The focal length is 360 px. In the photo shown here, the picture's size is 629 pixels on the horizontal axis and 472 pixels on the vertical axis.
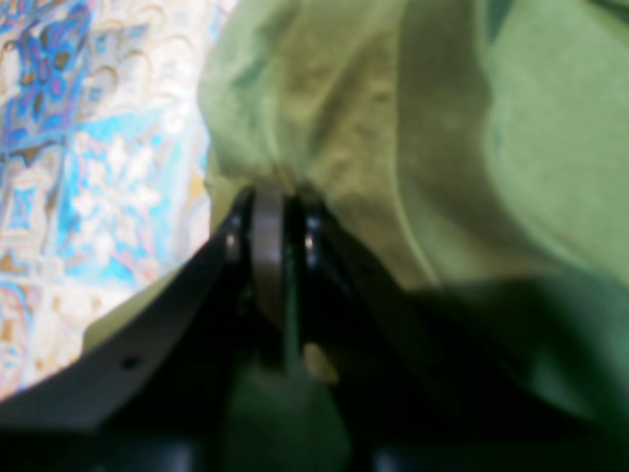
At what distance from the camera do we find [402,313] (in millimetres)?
70

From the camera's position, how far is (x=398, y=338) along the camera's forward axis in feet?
0.212

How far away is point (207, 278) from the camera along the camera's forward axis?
7.8 centimetres

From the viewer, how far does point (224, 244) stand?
3.47 inches

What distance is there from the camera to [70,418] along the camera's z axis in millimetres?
44

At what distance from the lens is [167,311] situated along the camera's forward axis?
0.224 ft

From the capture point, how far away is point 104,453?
0.121 ft

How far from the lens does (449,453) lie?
4.0 centimetres
